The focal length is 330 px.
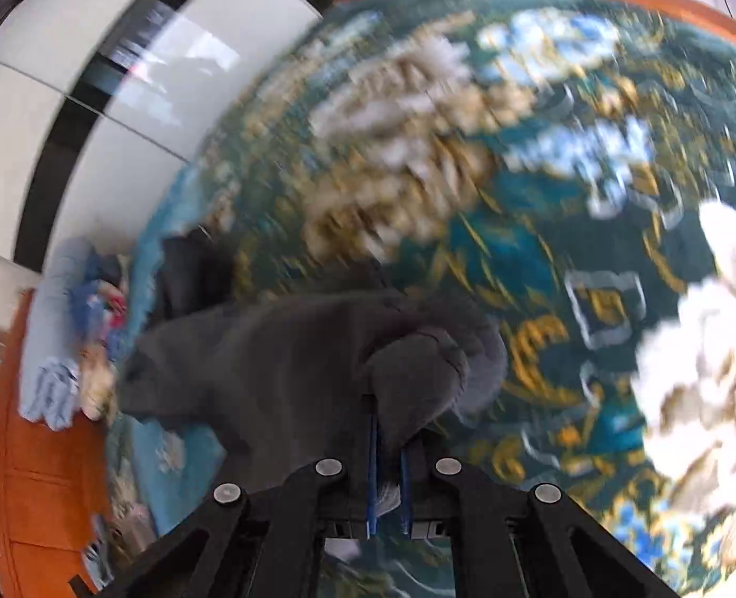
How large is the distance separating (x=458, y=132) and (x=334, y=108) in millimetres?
296

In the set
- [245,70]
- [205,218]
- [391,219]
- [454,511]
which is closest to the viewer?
[454,511]

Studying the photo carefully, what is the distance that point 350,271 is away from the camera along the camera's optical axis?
0.327 m

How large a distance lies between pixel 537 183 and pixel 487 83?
0.588 feet

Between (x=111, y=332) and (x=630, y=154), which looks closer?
(x=630, y=154)

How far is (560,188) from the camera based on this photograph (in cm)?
21.1

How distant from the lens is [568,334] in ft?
0.583

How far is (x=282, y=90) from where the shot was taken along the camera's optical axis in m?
0.743

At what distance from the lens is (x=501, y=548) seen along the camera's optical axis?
1.66 inches

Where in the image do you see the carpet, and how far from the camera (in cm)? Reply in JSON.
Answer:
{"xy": [594, 275], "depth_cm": 17.7}

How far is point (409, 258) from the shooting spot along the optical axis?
284 millimetres

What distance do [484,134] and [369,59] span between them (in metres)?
0.398

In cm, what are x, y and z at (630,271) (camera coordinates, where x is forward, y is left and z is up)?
(16.0, -17.3, 2.2)

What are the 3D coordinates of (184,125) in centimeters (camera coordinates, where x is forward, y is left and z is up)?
(130.9, 96.7, 92.7)

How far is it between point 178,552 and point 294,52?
1.318m

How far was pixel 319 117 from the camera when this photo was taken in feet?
1.691

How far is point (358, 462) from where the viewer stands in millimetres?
73

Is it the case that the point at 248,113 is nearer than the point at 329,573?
No
